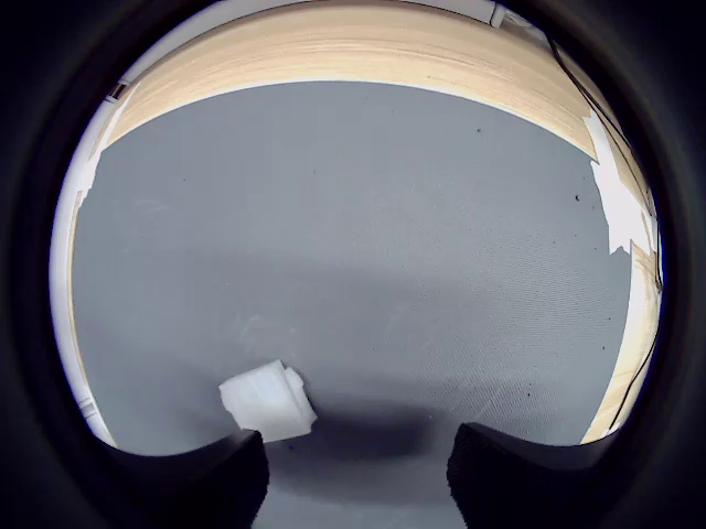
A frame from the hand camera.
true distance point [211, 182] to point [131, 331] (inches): 3.2
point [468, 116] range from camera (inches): 3.4
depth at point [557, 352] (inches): 3.3
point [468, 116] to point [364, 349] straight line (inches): 3.4
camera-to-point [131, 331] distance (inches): 4.0
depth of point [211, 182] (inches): 3.8
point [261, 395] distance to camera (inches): 3.3
